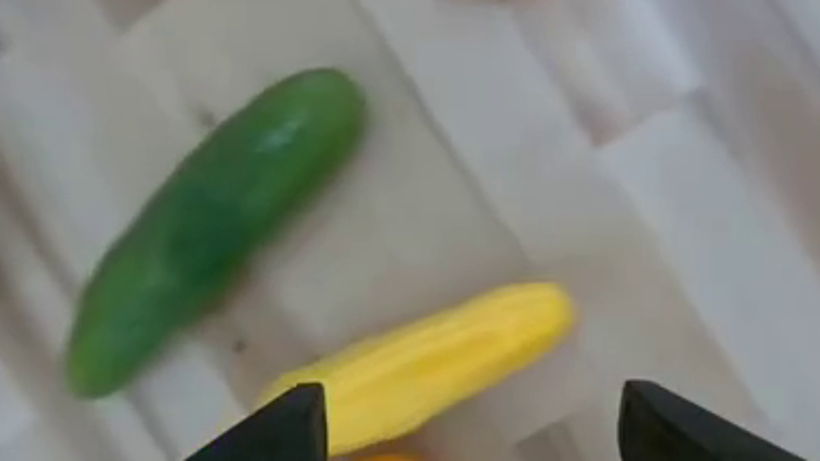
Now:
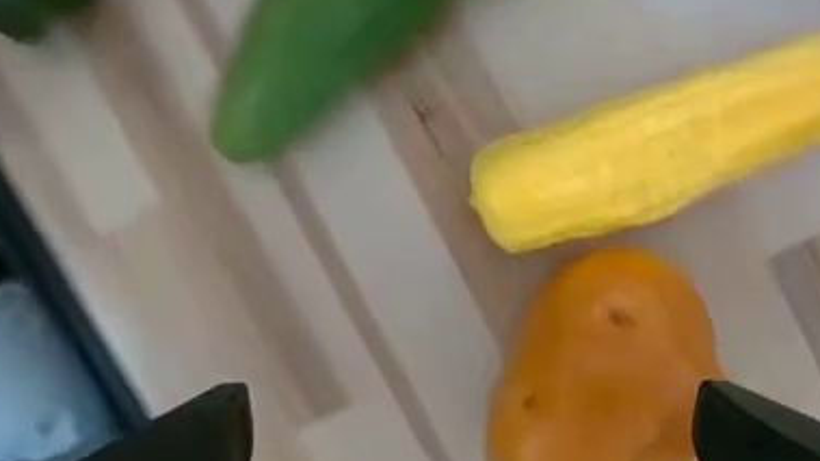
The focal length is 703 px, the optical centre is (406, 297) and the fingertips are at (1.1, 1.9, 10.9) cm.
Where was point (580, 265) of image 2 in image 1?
out of view
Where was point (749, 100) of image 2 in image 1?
[461, 342]
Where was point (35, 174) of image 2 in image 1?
out of view
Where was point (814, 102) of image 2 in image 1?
[508, 341]
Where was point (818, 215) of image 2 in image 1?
[544, 411]
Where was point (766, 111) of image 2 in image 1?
[475, 349]
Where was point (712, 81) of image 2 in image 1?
[430, 330]
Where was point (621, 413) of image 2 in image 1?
out of view
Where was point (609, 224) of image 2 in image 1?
[364, 442]
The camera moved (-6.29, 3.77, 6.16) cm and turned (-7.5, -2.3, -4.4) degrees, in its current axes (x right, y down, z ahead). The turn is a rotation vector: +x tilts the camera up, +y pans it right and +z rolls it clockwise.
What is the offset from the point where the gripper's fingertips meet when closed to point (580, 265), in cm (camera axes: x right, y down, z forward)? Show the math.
Same point in image 1: out of view, so can't triangulate
Estimated depth ≈ 20.2 cm
Right of the camera = (x - centre x) · depth / focal length = (580 - 406) · 20.2 / 703 = 5.0 cm
Down from the camera = (y - centre y) · depth / focal length = (265 - 297) · 20.2 / 703 = -0.9 cm
Offset = (right, down, depth) - fingertips = (5.0, -0.9, 20.2) - (1.1, 1.9, 10.9) = (3.9, -2.8, 9.3) cm
Between the fingers? no
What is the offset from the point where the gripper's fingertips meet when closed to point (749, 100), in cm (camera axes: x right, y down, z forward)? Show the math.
Same point in image 1: (461, 342)
Lens distortion: small
With the camera's turn undone = (461, 342) rotated by (7.5, 2.3, 4.4) degrees = (489, 255)
Parallax in x = 489 - 749 = -260 px
Pixels from centre = 489 - 406 = 83 px
Depth = (focal length · move right - pixels from centre · move ahead) / parallax = (703 · (-6.29) - 83 · 6.16) / (-260) = (-4421.87 - 511.28) / (-260) = -4933.15 / (-260) = 19.0 cm
Right of the camera ≈ 9.4 cm
Down from the camera ≈ -5.4 cm
Offset = (right, down, depth) - fingertips = (9.4, -5.4, 19.0) - (1.1, 1.9, 10.9) = (8.3, -7.3, 8.1) cm
Between the fingers? no
